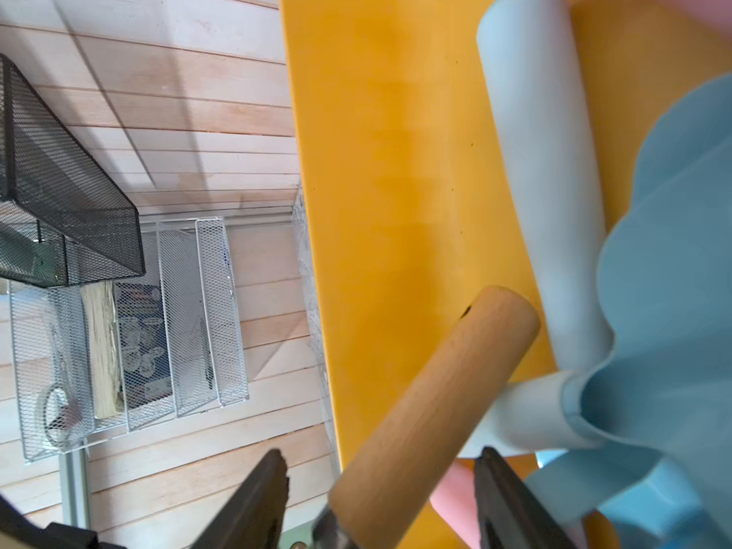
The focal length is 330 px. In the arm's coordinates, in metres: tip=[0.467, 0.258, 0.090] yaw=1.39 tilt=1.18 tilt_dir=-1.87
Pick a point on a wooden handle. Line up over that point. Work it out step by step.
Wooden handle: at (442, 393)
Going straight down, the gripper lands at: (385, 468)
Gap right in the image: about 0.001 m
Gap up in the image: about 0.019 m
Image right, in the arm's axes = (cos(yaw), sin(yaw)) = (cos(1.39), sin(1.39)) = (0.180, 0.984)
Image up, in the arm's axes = (-sin(yaw), cos(yaw)) = (-0.984, 0.180)
Move = gap right * image right + gap up * image up = 0.001 * (0.180, 0.984) + 0.019 * (-0.984, 0.180) = (-0.019, 0.004) m
Target = tip + move = (0.467, 0.258) + (-0.019, 0.004) = (0.448, 0.262) m
Length of the move = sqrt((-0.019)^2 + 0.004^2) = 0.019 m
Lined up already (within 0.02 m)? 0.019 < 0.02, so yes
